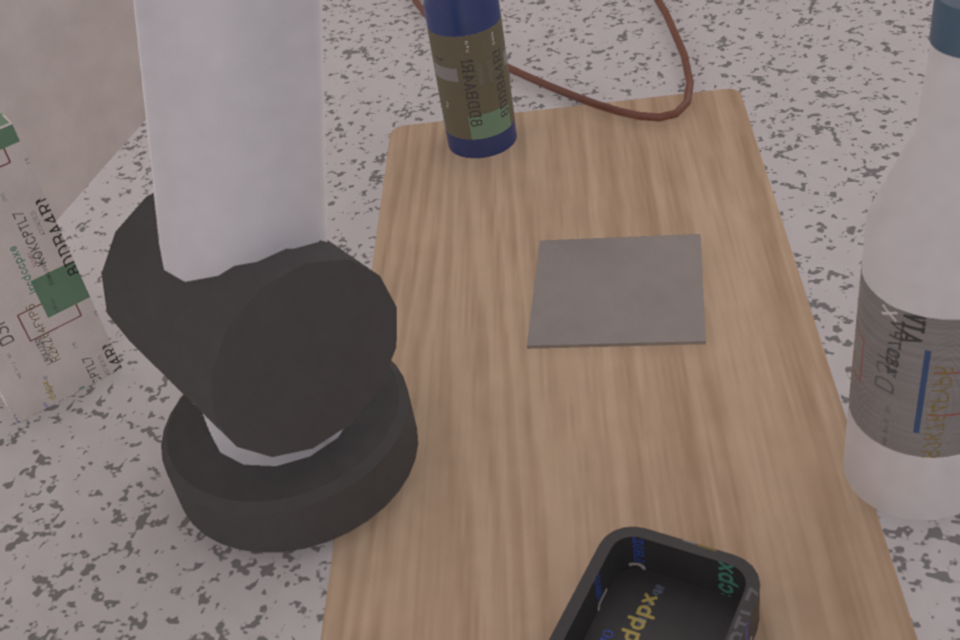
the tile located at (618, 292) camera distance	64.9 cm.
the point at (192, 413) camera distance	57.1 cm.
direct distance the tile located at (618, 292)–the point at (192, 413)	24.0 cm.
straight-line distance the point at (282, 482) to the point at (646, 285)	23.9 cm.
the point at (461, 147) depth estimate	78.0 cm.
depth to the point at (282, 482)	52.7 cm.
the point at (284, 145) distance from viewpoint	45.3 cm.
